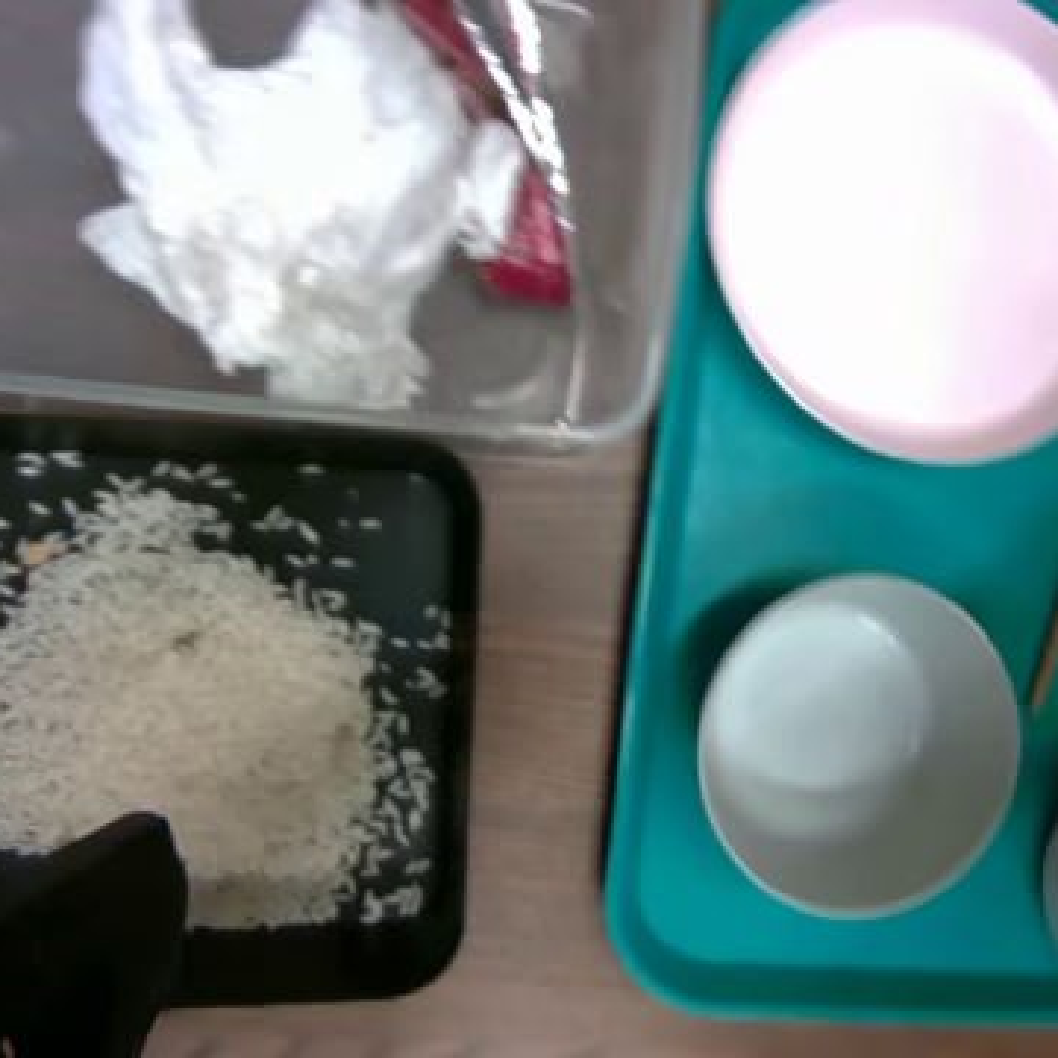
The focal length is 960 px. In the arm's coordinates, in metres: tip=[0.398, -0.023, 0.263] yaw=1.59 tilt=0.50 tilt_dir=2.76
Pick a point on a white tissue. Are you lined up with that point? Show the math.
White tissue: pixel (310, 166)
Going straight down, the gripper lands at: (491, 624)
Offset right in the picture ~ -0.062 m
Offset up in the picture ~ 0.155 m
Picture right, in the arm's axes = (cos(yaw), sin(yaw)) = (cos(1.59), sin(1.59)) = (-0.019, 1.000)
Picture up, in the arm's axes = (-sin(yaw), cos(yaw)) = (-1.000, -0.019)
Move = offset right * picture right + offset up * picture up = -0.062 * (-0.019, 1.000) + 0.155 * (-1.000, -0.019) = (-0.154, -0.065) m
Target = tip + move = (0.398, -0.023) + (-0.154, -0.065) = (0.244, -0.088) m
Length of the move = sqrt((-0.154)**2 + (-0.065)**2) = 0.167 m
Lined up (within 0.02 m)? 0.167 >= 0.02, so no
